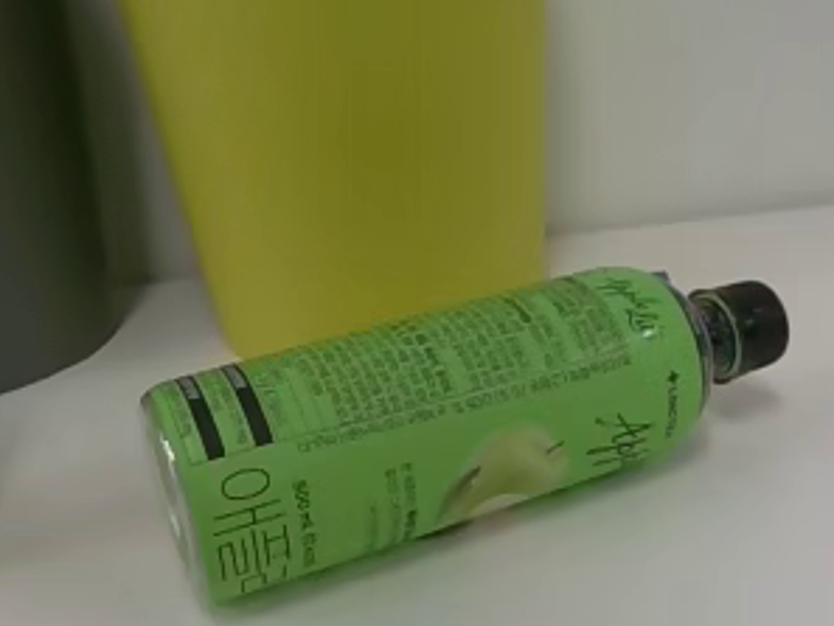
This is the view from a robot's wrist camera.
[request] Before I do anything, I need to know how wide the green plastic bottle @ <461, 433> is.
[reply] 2.4 in or so.
